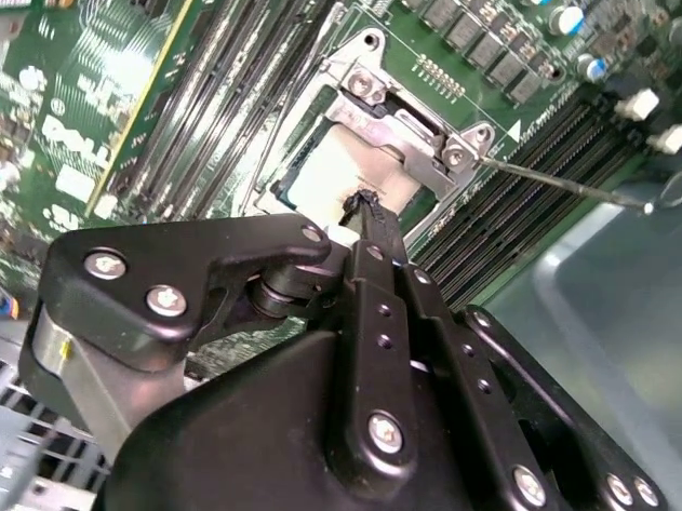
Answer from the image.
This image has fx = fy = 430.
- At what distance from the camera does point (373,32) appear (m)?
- Approximately 0.149 m.
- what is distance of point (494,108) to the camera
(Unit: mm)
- Roughly 165 mm from the viewpoint.
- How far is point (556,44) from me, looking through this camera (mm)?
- I'd estimate 153 mm.
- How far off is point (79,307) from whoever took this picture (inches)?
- It's 2.7 in away.
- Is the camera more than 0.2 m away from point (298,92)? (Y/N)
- N
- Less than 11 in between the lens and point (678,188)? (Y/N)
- Y
